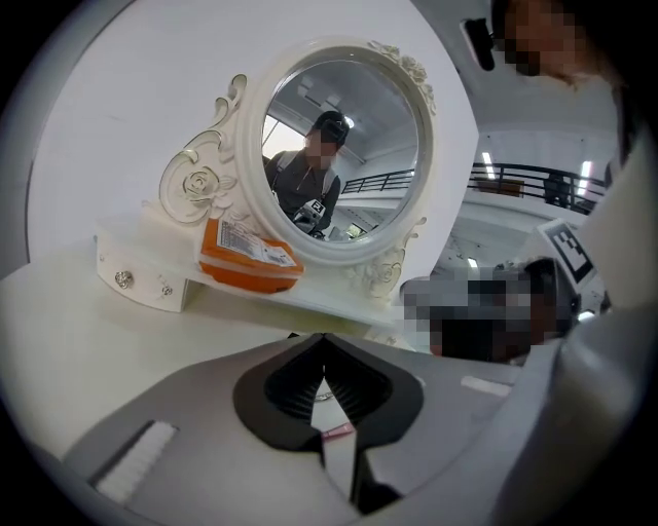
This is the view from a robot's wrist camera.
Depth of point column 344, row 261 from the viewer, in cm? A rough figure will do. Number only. 38
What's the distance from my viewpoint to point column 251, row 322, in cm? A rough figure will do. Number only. 27
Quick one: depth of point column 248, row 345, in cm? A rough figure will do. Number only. 21
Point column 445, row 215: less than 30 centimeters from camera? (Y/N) N
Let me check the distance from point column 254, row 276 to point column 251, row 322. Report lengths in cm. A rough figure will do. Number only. 13
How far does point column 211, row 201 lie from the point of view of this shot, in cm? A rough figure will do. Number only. 24
